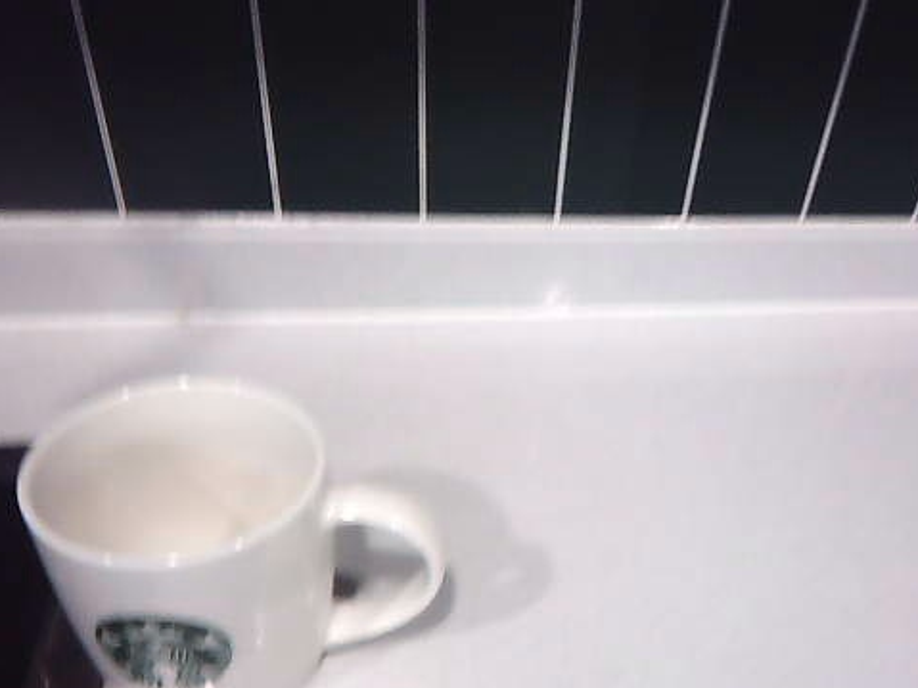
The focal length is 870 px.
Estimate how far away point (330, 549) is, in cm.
28.4
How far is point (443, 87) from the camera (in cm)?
44.2
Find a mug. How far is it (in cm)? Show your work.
Location: (183, 516)
Edges: (153, 382), (306, 678)
Apparent span = √((306 − 153)² + (678 − 382)²) = 333 px
True span ≈ 11.3 cm
Depth = focal length × true span / apparent span = 870 × 11.3 / 333 = 29.5 cm
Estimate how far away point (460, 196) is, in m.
0.482
